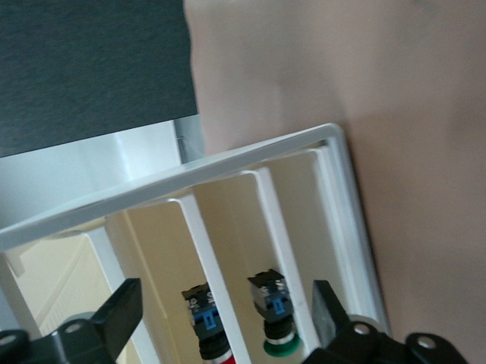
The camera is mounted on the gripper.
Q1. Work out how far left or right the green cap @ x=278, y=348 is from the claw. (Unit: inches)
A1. 1.7 inches right

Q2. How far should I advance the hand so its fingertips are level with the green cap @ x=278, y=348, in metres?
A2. around 0.118 metres

